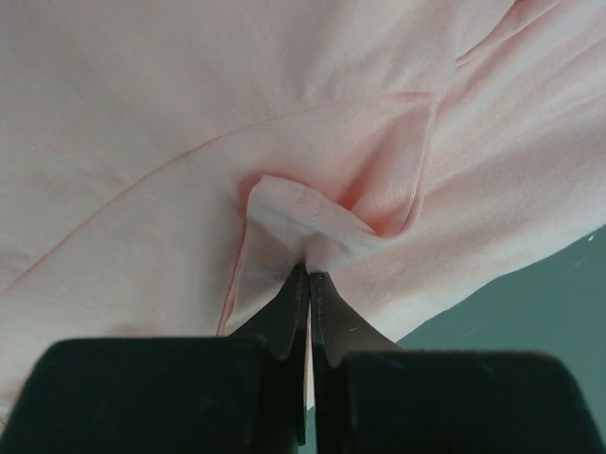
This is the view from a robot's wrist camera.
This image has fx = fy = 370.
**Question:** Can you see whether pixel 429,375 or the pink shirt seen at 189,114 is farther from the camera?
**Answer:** the pink shirt seen at 189,114

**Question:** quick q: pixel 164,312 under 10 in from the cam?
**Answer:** yes

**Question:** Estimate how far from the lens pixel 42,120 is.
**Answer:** 4.4 in

